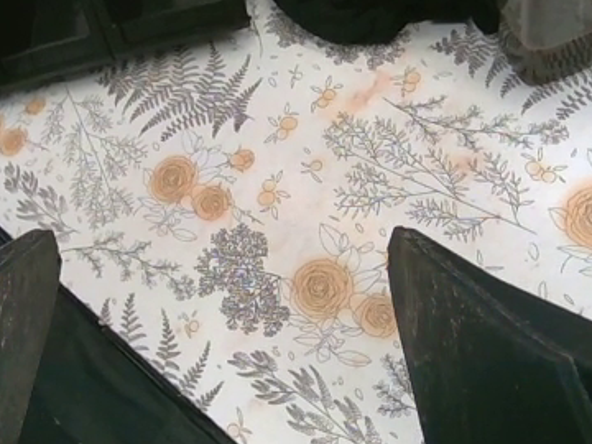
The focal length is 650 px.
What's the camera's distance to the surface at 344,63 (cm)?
48.4 cm
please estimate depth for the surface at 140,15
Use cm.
54.8 cm
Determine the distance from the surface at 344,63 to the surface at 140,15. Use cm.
19.5 cm
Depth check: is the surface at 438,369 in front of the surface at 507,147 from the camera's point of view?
yes
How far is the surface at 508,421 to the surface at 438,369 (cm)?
2.9 cm
